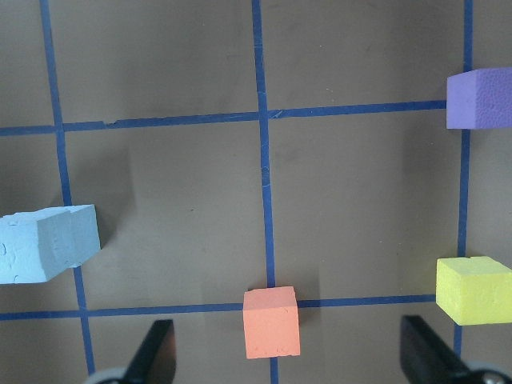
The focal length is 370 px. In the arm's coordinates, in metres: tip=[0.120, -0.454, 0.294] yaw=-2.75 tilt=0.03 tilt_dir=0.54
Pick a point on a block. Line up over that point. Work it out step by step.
Block: pixel (270, 312)
Going straight down, the gripper lands at: (275, 215)
Error right in the image ≈ -0.007 m
Error up in the image ≈ -0.098 m
Image right, in the arm's axes = (cos(yaw), sin(yaw)) = (cos(-2.75), sin(-2.75)) = (-0.924, -0.382)
Image up, in the arm's axes = (-sin(yaw), cos(yaw)) = (0.382, -0.924)
Move = error right · image right + error up · image up = -0.007 · (-0.924, -0.382) + (-0.098) · (0.382, -0.924) = (-0.031, 0.093) m
New position = tip + move = (0.120, -0.454) + (-0.031, 0.093) = (0.089, -0.361) m
Length of the move = √((-0.031)² + 0.093²) = 0.098 m
Lined up before the move (within 0.02 m)? 0.098 ≥ 0.02, so no
